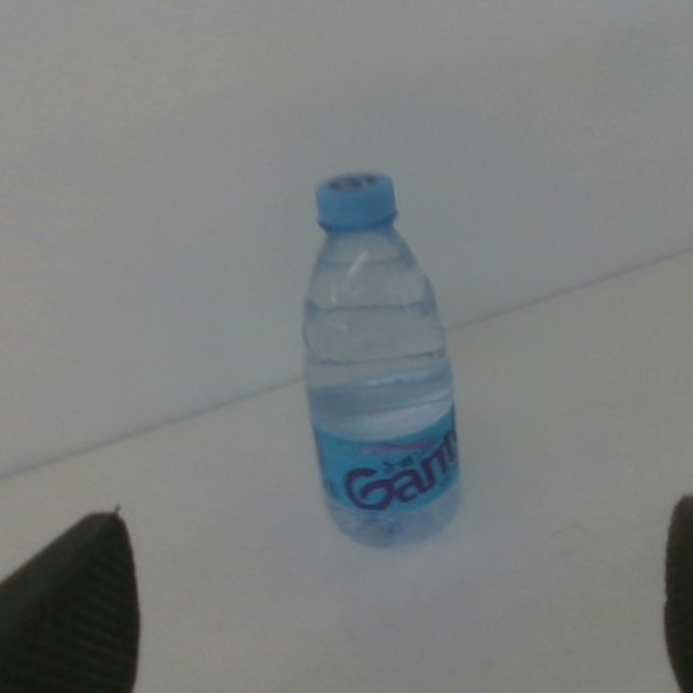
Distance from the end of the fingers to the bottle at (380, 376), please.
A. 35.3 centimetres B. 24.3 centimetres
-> B. 24.3 centimetres
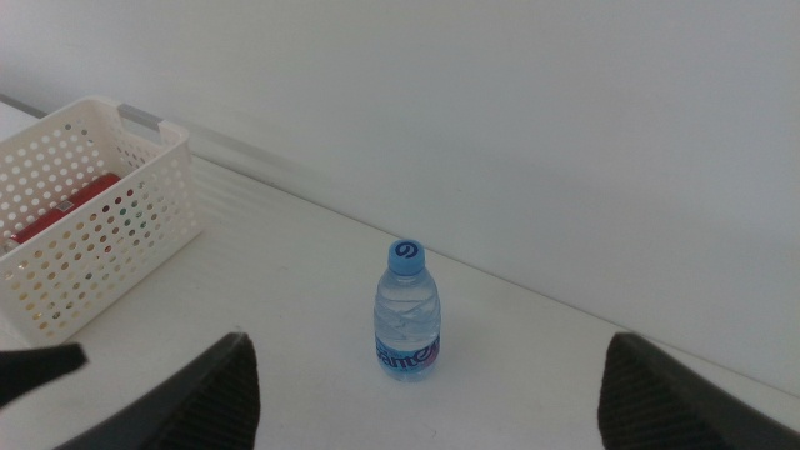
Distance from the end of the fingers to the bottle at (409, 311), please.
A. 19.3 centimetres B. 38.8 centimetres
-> B. 38.8 centimetres
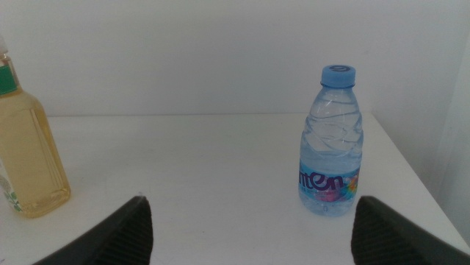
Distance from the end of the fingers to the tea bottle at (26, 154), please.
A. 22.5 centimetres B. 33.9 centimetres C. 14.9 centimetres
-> B. 33.9 centimetres
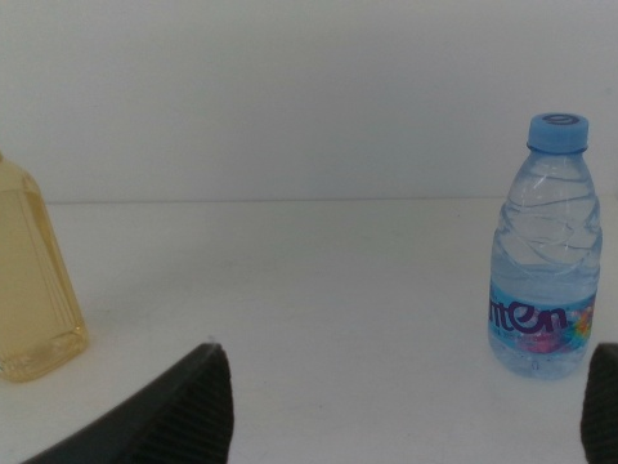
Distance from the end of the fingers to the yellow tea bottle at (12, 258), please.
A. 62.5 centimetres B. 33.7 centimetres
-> B. 33.7 centimetres
